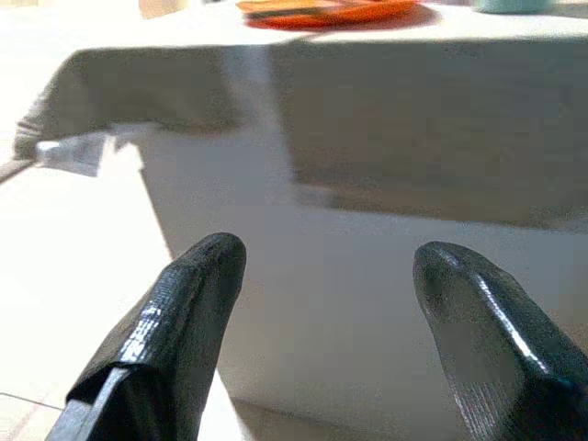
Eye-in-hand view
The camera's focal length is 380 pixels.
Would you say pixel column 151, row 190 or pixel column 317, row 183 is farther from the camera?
pixel column 151, row 190

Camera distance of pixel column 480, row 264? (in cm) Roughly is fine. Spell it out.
eight centimetres

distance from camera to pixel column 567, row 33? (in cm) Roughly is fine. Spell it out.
twenty-nine centimetres

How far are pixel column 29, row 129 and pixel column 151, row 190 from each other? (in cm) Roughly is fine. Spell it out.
sixteen centimetres

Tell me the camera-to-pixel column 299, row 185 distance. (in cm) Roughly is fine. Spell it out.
forty-four centimetres

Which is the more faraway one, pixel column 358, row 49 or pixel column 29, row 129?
pixel column 29, row 129

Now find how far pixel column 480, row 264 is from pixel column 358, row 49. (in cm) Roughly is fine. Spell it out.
thirty centimetres

